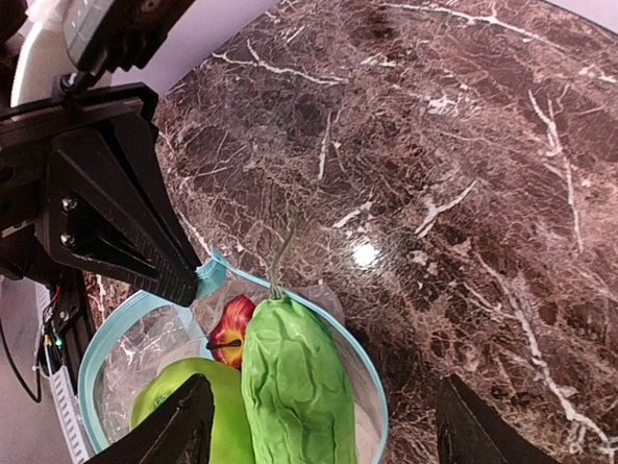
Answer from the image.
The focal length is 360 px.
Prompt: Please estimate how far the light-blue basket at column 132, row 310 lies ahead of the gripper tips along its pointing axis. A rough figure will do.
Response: 5 centimeters.

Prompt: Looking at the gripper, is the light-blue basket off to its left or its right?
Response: Hmm, left.

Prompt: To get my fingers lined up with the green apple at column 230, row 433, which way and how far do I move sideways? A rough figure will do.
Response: For the green apple at column 230, row 433: 4 centimeters to the left.

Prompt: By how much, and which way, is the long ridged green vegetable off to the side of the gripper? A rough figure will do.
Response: 1 centimeter to the left to line up with the long ridged green vegetable.

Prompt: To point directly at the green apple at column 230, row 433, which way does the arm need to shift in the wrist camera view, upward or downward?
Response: It's down.

